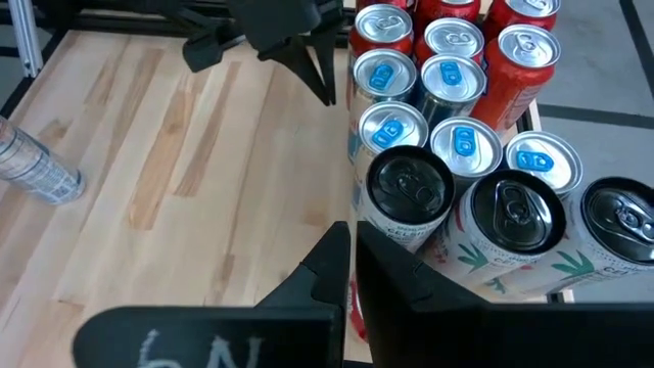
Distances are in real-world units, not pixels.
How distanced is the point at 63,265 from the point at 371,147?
39.5cm

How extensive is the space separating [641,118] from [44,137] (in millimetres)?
2059

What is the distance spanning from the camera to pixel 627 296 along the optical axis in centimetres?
113.1

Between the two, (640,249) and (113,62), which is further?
(113,62)

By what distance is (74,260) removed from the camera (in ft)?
1.29

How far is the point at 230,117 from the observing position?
484 mm

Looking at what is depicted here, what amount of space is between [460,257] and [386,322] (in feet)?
0.57

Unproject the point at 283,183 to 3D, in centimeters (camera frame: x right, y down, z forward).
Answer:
(-5.3, -0.1, 43.4)

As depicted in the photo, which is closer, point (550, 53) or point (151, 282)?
point (550, 53)

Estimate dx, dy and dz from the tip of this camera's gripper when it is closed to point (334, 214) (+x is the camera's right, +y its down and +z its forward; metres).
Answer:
(0.003, 0.019, 0.304)

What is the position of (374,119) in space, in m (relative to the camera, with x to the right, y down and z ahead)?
(0.039, -0.050, 0.256)

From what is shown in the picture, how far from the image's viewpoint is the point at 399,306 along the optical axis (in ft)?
0.20

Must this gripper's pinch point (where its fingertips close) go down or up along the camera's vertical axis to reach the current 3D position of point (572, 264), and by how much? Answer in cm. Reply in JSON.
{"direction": "down", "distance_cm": 3.2}

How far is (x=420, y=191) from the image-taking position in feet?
0.68

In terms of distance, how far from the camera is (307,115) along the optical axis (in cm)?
48.3

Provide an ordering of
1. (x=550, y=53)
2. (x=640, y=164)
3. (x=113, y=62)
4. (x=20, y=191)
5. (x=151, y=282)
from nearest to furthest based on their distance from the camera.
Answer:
(x=550, y=53) → (x=151, y=282) → (x=20, y=191) → (x=113, y=62) → (x=640, y=164)

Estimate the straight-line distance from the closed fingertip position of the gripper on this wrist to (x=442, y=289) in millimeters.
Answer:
48

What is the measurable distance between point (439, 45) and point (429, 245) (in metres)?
0.18

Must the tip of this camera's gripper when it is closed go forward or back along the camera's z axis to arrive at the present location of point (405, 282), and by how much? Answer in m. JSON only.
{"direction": "back", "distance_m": 0.044}

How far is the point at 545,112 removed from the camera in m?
1.47

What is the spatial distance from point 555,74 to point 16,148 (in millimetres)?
1941

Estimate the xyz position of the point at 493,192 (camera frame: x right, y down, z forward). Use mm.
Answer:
(103, 5, 201)

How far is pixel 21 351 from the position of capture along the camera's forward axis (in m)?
0.35

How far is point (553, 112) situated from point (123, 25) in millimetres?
1642

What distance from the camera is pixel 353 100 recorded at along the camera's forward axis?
11.86 inches

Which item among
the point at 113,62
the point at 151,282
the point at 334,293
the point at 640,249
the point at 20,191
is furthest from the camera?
the point at 113,62
